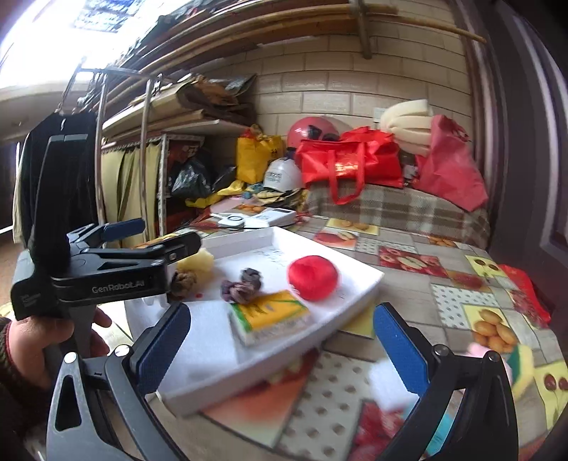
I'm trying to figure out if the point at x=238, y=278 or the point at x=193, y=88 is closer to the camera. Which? The point at x=238, y=278.
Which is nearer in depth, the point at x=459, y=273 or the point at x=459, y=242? The point at x=459, y=273.
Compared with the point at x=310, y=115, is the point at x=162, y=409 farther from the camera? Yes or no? No.
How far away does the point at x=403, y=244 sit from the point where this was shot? 51.6 centimeters.
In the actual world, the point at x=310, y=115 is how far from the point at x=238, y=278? 103.9 centimeters.
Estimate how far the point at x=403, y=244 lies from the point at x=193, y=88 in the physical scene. 94.8 centimeters.
